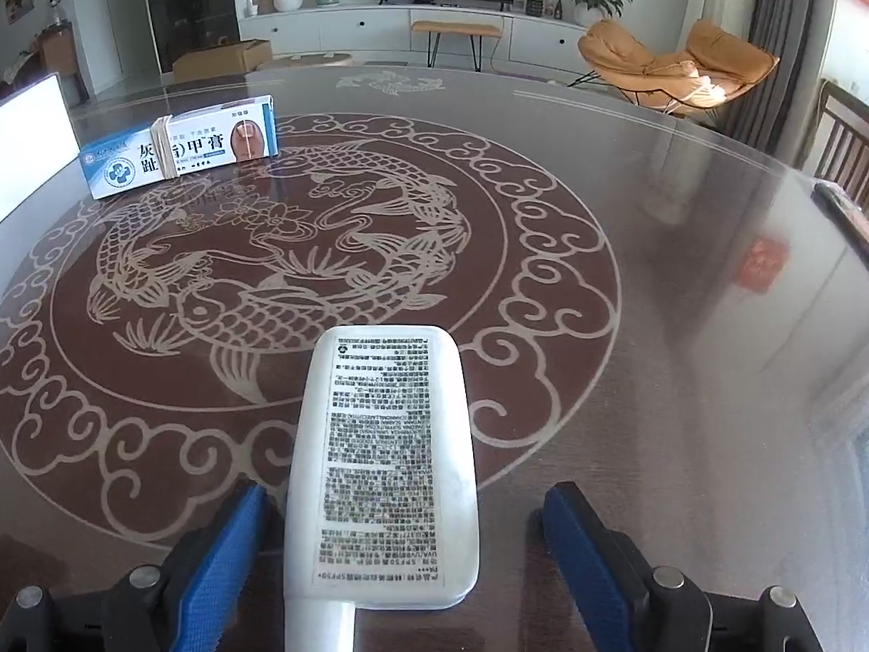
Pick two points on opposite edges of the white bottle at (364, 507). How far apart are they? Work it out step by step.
Physical span ≈ 4.7 cm
Opposite edges: (287, 507), (476, 507)
Span in pixels = 476 − 287 = 189 px
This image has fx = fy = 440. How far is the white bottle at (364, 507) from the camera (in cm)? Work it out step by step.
Distance from the camera = focal length × physical span / span in pixels = 440 × 4.7 / 189 = 10.9 cm
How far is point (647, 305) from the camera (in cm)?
17.5
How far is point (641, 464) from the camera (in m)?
0.128
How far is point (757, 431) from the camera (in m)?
0.133
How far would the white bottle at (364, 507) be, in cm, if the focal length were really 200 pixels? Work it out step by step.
Distance from the camera = focal length × physical span / span in pixels = 200 × 4.7 / 189 = 5.0 cm
